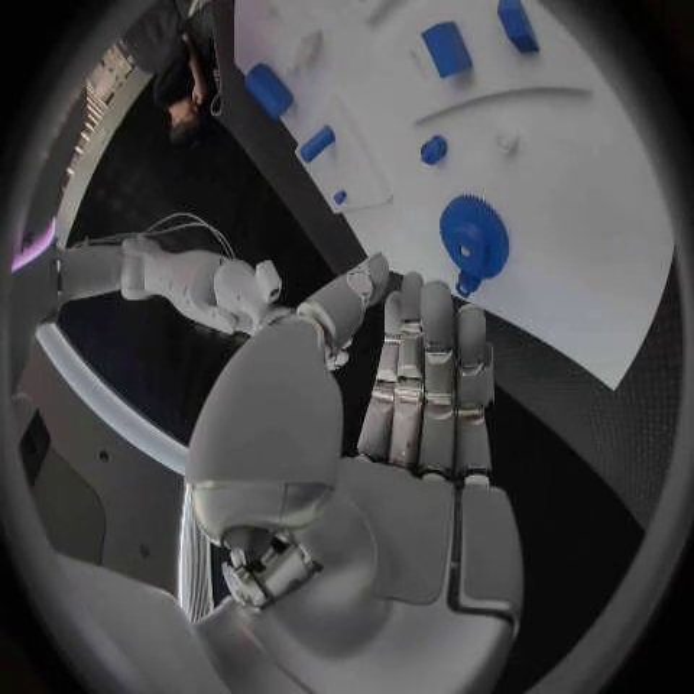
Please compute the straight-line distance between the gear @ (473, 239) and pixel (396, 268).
18.5 centimetres
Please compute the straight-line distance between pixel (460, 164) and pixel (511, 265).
7.4 centimetres
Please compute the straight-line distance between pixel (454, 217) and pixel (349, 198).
15.2 centimetres
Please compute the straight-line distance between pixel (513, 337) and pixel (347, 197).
24.3 centimetres
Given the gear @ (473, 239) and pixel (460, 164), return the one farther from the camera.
the gear @ (473, 239)
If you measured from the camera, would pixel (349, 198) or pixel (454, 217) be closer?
pixel (454, 217)
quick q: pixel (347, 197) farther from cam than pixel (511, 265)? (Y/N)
Y
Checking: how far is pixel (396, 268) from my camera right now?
30.0 centimetres
